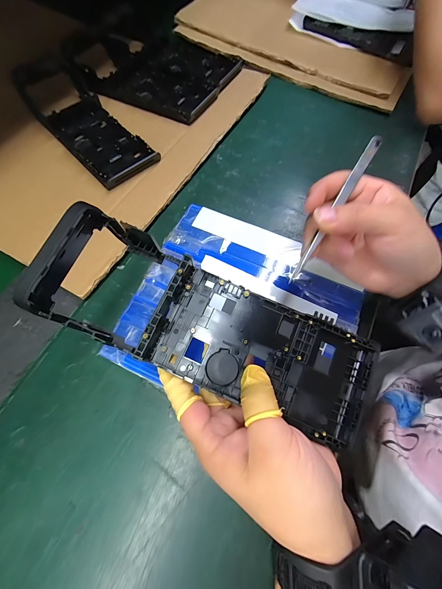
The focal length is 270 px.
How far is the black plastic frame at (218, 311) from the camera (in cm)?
18.0
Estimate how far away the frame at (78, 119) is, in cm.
34.3
